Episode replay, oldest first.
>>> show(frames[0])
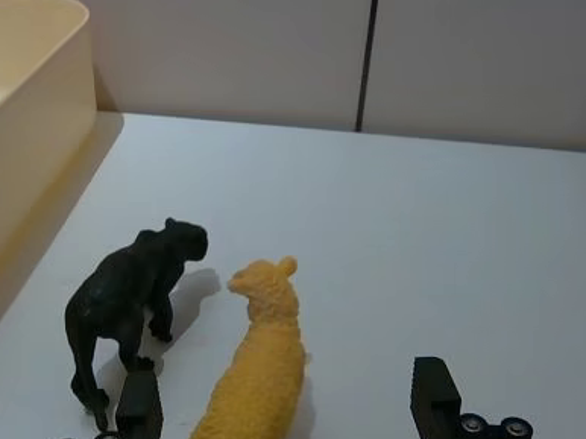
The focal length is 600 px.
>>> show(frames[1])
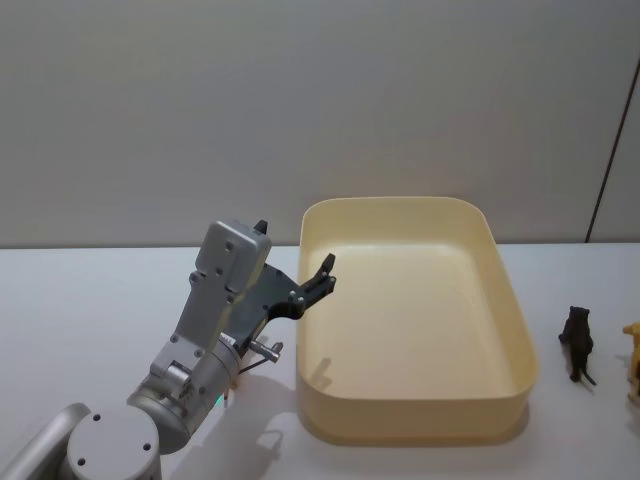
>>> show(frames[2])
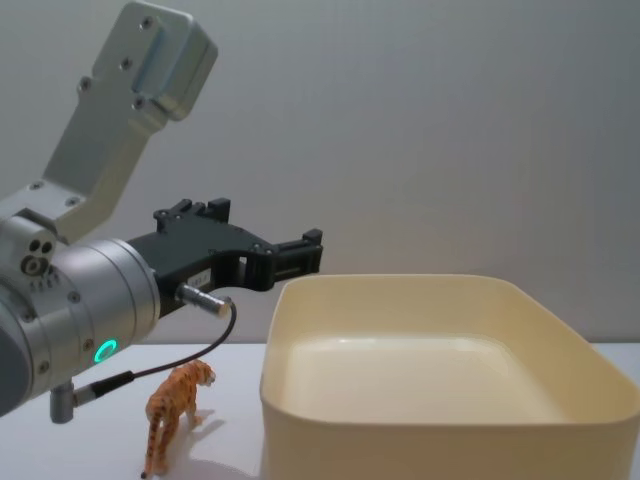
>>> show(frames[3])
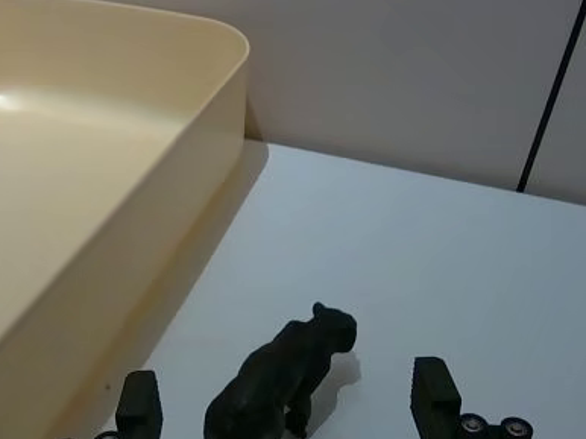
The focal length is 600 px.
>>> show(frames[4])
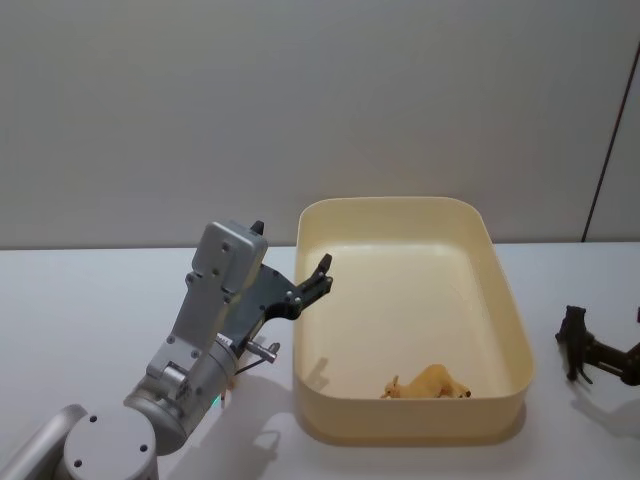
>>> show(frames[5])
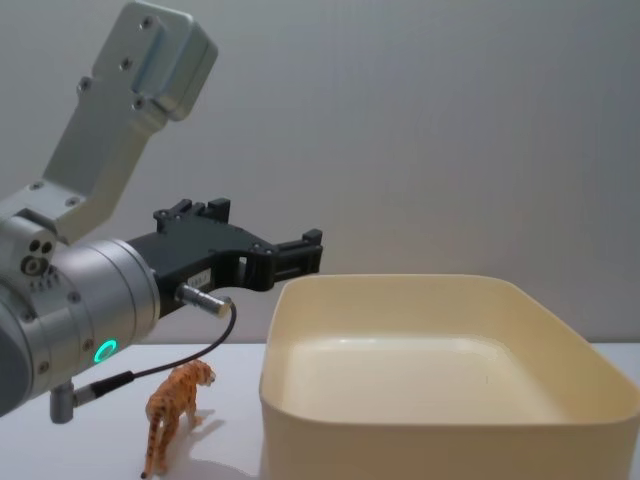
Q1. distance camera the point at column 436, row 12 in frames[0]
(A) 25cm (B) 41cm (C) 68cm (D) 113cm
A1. B

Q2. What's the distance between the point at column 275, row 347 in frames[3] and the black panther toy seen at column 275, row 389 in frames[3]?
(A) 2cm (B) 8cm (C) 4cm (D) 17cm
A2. A

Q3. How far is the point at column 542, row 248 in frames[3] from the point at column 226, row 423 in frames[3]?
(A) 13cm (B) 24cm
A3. B

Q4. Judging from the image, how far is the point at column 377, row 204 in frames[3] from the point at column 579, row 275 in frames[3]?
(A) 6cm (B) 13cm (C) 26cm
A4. B

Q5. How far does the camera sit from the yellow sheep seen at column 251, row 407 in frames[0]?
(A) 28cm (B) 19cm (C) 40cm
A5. B

